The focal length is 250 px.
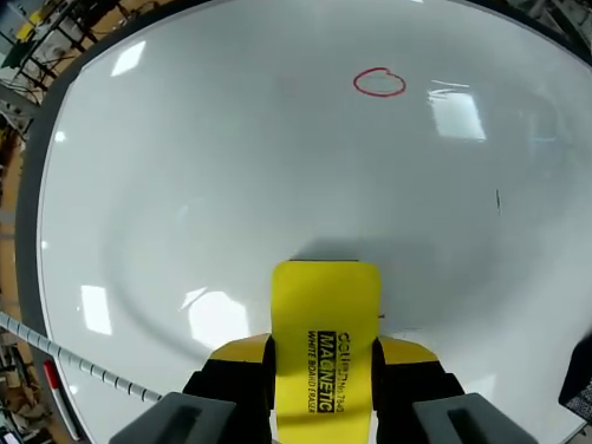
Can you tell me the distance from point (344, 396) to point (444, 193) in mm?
124

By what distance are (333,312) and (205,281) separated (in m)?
0.08

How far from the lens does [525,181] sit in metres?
0.12

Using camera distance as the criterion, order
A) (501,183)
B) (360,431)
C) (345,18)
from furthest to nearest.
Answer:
1. (345,18)
2. (501,183)
3. (360,431)

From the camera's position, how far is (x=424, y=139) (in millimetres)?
135

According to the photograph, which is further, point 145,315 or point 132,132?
point 132,132

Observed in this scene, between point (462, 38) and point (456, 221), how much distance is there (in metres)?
0.18

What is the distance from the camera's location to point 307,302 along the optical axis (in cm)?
9.9

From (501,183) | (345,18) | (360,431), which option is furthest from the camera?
(345,18)

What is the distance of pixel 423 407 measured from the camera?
47 millimetres

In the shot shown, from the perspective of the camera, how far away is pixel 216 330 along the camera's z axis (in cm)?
13.7

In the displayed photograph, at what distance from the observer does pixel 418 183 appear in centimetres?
13.3

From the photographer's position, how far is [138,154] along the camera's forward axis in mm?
160

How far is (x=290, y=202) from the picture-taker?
0.14 m

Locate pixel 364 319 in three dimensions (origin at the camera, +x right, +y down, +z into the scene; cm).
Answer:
(2.8, 4.0, 9.5)

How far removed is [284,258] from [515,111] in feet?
0.71

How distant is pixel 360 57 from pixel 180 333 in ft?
0.74

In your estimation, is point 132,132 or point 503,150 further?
point 132,132

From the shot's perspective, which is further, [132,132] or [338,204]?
[132,132]

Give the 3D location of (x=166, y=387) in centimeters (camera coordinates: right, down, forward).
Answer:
(-10.1, 12.0, 13.6)

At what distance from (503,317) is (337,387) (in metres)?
0.12

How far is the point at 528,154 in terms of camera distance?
124mm

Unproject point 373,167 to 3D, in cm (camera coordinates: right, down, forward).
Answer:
(4.5, -3.2, 13.7)
